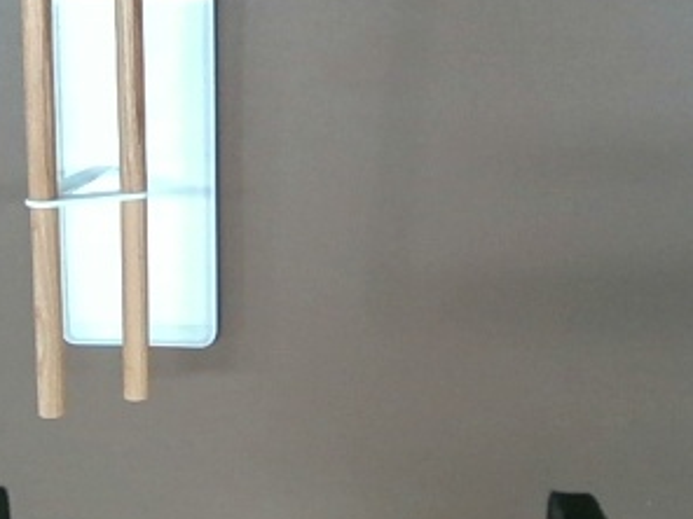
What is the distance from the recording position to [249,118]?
59.2 cm

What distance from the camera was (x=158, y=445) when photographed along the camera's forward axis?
643 mm

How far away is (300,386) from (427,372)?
0.286ft

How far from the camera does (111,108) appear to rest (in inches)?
23.11

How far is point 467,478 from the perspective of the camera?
64.4 centimetres

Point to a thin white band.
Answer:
[132,195]

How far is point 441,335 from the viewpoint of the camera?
0.62 meters

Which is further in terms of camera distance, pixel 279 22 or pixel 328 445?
pixel 328 445

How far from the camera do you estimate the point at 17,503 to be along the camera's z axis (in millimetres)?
655

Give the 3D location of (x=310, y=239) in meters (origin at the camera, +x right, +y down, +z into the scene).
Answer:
(-0.025, -0.014, 0.609)

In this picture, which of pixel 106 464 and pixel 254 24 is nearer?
pixel 254 24

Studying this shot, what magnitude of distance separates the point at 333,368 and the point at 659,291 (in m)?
0.23

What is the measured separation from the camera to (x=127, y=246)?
0.51 metres

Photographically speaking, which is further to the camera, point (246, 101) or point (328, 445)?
point (328, 445)

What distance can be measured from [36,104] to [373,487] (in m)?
0.35

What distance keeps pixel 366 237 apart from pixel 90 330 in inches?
7.84

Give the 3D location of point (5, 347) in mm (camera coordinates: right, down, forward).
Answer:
(-236, 60, 630)

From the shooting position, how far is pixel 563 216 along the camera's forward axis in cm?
60.3
